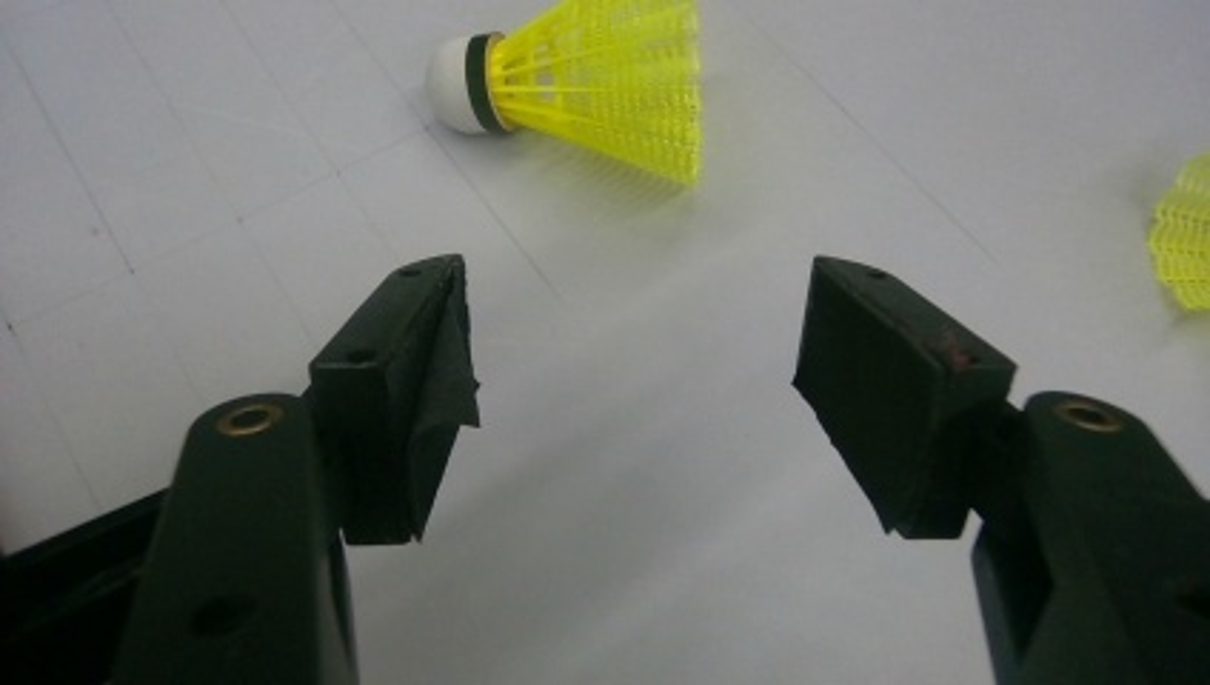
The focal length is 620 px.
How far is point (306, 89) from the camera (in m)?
0.193
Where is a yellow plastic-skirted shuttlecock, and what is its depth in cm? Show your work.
Position in the image: (1177, 244)
Edges: (1180, 175), (1180, 301)
Size in pixels = 301 − 175 = 126 px
True size ≈ 4.1 cm
Depth = focal length × true size / size in pixels = 620 × 4.1 / 126 = 20.2 cm
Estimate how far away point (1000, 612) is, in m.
0.067
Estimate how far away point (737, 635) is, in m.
0.147
